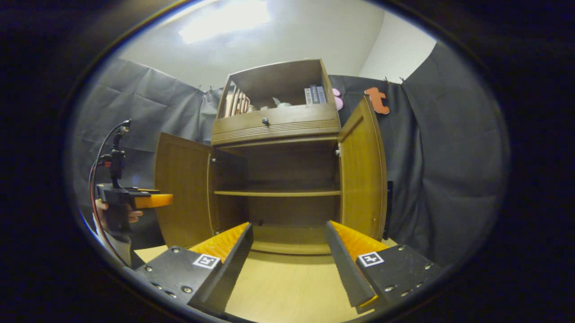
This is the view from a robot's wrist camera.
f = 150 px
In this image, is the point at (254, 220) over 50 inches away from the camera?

No.

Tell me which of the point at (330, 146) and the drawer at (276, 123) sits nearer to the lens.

Looks like the drawer at (276, 123).

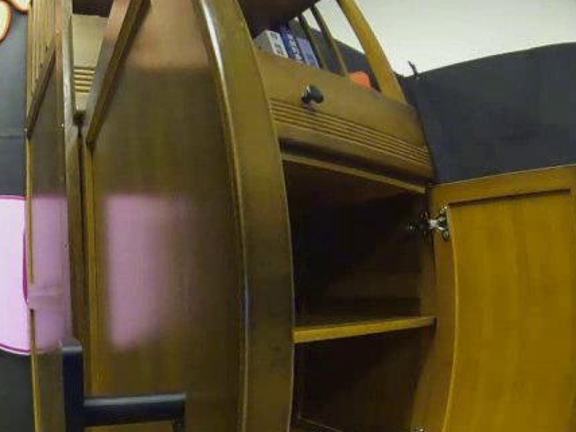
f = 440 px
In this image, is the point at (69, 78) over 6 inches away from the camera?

Yes.

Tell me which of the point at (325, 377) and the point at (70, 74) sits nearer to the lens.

Looks like the point at (70, 74).

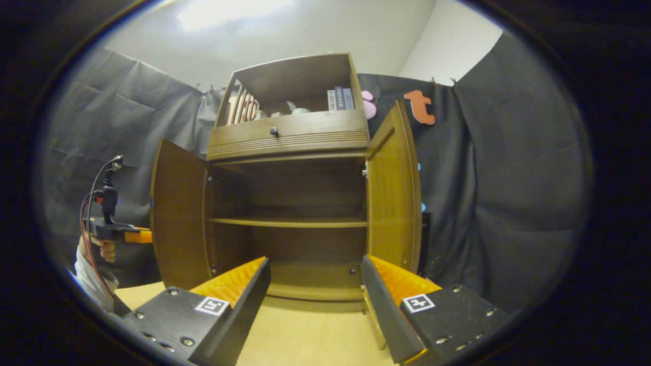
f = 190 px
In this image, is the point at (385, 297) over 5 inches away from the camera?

No.

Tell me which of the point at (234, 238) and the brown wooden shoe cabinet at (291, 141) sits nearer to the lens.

Looks like the brown wooden shoe cabinet at (291, 141).

